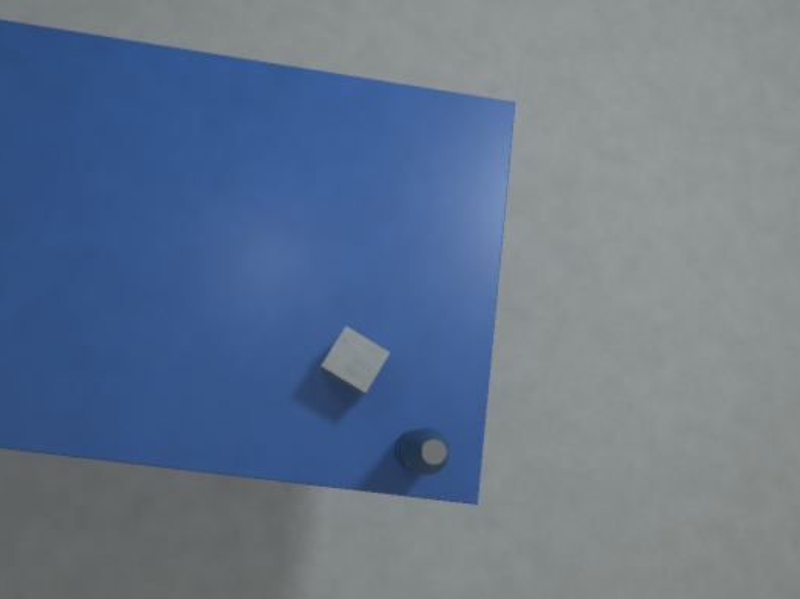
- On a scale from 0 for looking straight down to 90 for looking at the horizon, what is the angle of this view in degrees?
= 13
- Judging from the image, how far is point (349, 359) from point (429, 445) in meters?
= 0.194
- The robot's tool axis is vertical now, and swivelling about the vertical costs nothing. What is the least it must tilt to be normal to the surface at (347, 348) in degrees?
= 0
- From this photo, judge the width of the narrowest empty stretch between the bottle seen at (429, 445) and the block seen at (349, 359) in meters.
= 0.081
